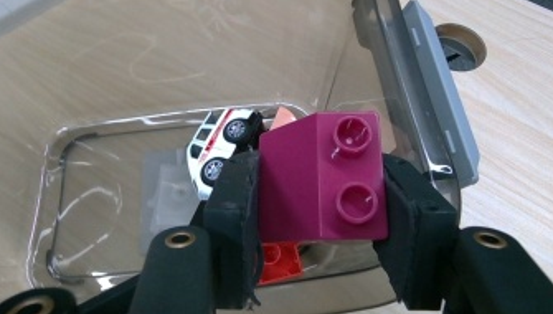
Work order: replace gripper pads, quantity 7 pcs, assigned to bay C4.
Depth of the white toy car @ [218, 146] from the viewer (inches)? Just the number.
8.3
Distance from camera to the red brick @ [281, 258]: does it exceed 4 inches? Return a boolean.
True
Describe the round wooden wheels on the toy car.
The toy car's wheels are not wooden; they look black with grey hubs.
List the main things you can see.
Gripper, magenta block, toy car, red brick, clear bin, table
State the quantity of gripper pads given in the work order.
The work order gives a quantity of 7 pcs.
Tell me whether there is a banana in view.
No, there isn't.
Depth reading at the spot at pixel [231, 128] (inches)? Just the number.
8.4
